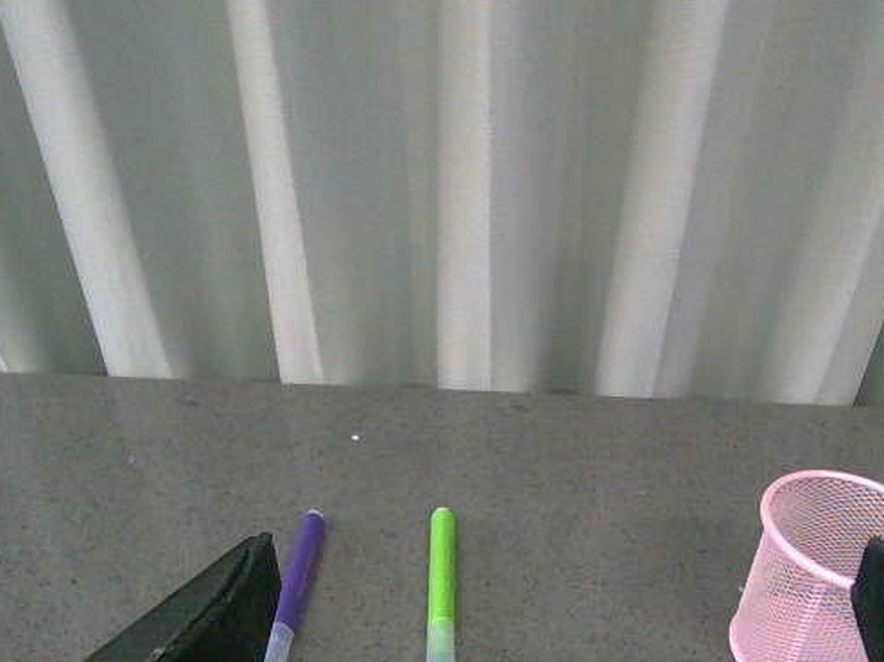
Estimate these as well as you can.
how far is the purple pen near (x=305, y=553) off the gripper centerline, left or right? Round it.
Left 5 inches
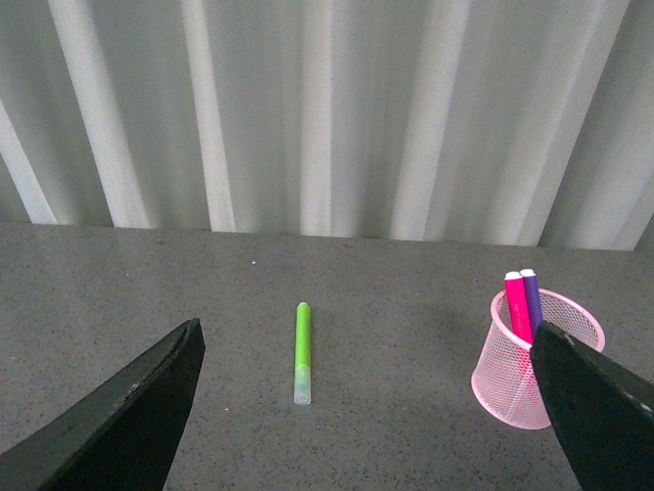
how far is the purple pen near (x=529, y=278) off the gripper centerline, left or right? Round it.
Right 6 inches
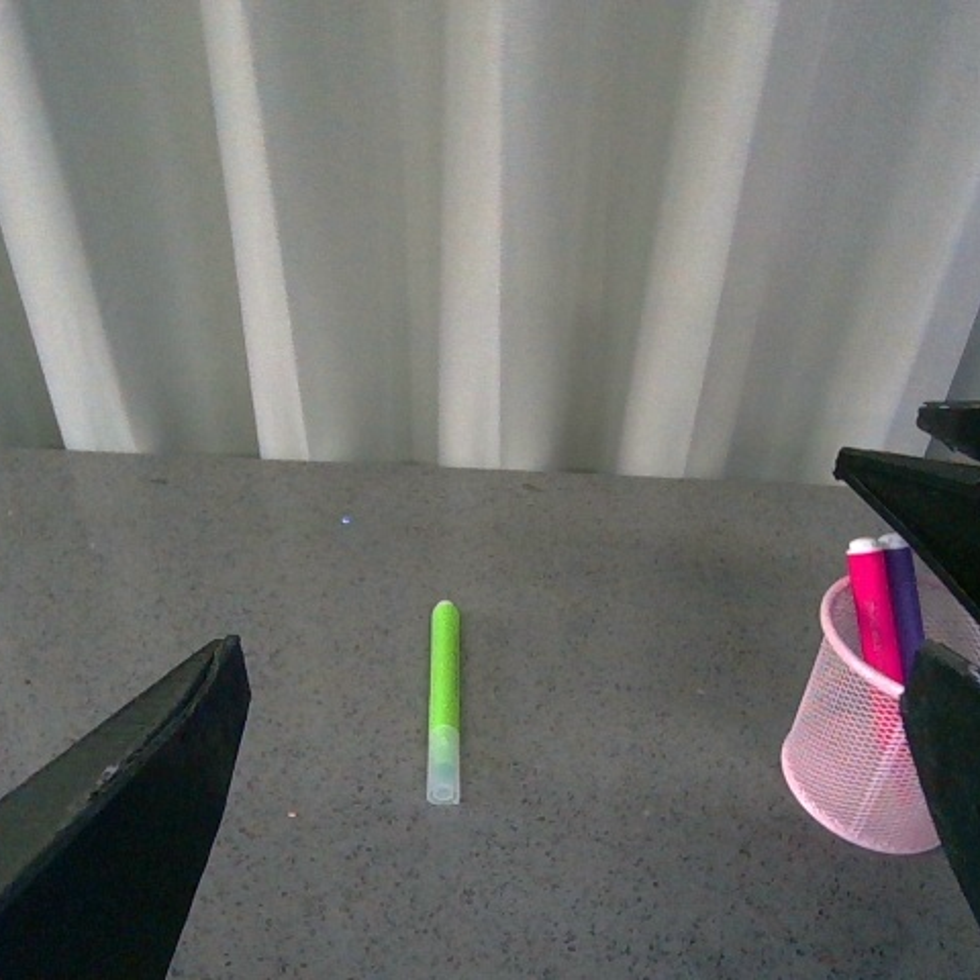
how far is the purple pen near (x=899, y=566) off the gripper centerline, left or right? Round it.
Right 6 inches
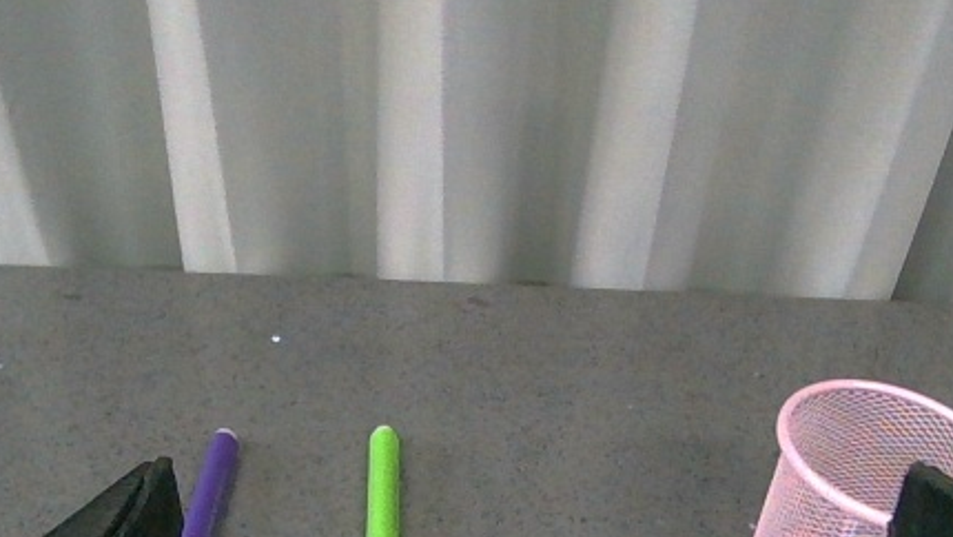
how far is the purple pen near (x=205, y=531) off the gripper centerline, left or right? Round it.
Left 5 inches
